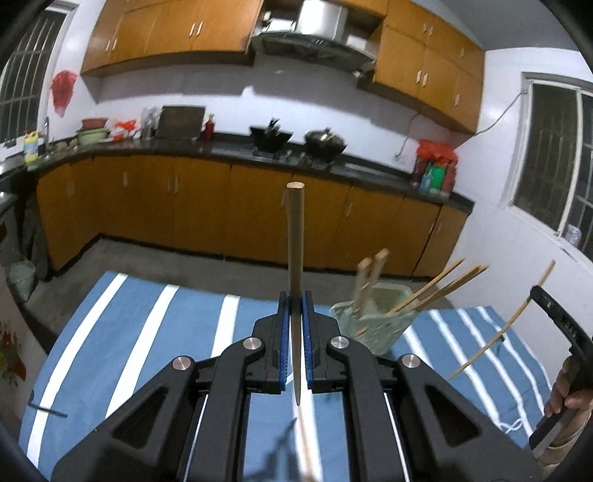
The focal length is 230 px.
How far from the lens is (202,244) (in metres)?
1.535

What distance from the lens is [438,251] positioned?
1737 mm

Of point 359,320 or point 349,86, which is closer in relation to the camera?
point 359,320

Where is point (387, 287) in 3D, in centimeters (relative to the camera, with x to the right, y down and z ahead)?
(14.8, 7.6, 34.2)

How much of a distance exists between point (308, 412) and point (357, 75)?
215.5 cm

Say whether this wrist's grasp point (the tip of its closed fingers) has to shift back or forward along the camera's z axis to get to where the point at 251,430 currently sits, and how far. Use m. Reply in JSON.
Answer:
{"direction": "forward", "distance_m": 0.092}

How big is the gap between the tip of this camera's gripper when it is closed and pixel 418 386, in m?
0.089

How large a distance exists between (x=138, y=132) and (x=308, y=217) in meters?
1.680

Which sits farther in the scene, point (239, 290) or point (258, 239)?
point (258, 239)

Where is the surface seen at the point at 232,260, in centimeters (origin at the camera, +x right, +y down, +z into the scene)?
(-47.9, 15.0, 167.8)

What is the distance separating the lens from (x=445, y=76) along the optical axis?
1.213m

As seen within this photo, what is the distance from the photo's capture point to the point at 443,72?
1197 millimetres

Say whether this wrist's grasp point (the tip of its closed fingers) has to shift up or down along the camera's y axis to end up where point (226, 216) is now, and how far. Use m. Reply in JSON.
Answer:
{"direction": "up", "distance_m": 0.194}

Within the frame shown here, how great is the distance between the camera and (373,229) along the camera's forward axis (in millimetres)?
1586

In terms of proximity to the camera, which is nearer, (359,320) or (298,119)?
(359,320)

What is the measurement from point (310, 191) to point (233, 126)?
3.022 ft

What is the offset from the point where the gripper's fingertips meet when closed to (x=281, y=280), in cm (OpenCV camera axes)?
(-9.7, 24.5, 146.1)

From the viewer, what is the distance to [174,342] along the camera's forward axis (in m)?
0.316

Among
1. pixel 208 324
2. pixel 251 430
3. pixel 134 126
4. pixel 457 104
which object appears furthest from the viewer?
pixel 134 126

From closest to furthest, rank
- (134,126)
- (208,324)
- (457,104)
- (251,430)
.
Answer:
(251,430) < (208,324) < (457,104) < (134,126)

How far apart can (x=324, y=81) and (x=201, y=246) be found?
1.648m

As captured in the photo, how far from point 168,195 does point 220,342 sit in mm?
1317

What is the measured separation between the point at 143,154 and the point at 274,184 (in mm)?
921

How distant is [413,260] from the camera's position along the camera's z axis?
5.758 feet

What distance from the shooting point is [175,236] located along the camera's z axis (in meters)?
1.488

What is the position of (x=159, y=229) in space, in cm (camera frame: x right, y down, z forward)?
(-98.9, -8.2, 144.6)

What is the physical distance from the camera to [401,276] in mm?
1881
